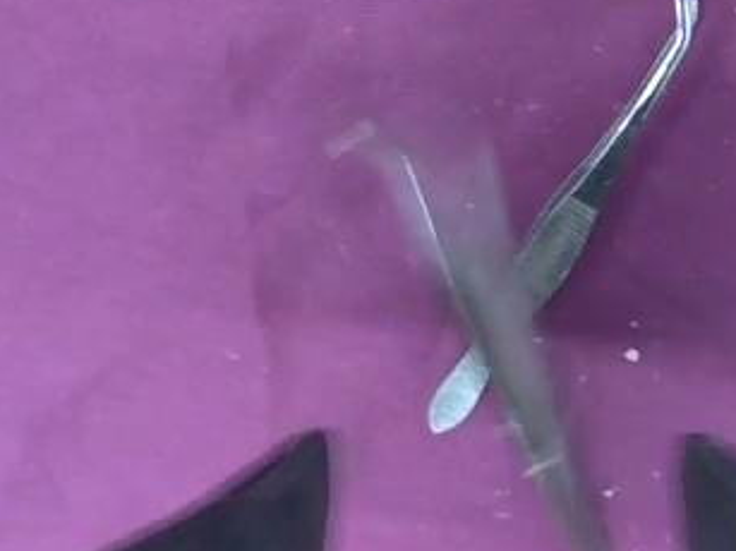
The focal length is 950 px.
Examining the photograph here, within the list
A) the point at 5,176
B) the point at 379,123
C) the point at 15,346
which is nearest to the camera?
the point at 379,123

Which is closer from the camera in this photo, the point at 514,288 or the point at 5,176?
the point at 514,288

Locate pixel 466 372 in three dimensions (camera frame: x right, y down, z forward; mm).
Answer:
(18, 18, 175)

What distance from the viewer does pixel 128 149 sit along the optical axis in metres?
0.172

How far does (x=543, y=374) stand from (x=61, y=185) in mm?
93

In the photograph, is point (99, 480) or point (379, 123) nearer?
point (379, 123)

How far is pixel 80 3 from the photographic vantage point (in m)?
0.159

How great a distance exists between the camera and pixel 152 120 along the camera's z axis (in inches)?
6.58

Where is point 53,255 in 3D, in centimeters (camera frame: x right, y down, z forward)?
(-5.9, -0.3, 19.0)

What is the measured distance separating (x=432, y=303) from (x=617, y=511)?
5.9 cm

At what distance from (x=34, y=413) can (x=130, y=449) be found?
0.073 feet

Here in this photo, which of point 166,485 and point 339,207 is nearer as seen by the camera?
point 339,207

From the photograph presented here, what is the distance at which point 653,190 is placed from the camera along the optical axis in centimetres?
14.5

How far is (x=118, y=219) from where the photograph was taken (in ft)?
0.594

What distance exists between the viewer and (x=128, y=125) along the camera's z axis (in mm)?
169

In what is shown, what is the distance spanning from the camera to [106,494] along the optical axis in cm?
22.7

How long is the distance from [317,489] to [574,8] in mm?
77

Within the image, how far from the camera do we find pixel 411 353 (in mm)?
177

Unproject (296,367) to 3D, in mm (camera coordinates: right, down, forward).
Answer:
(-14, 18, 187)

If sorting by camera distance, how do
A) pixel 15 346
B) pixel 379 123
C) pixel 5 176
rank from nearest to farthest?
1. pixel 379 123
2. pixel 5 176
3. pixel 15 346

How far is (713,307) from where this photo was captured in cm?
15.2

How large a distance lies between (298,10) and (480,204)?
41mm

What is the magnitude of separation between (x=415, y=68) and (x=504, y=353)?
54 millimetres
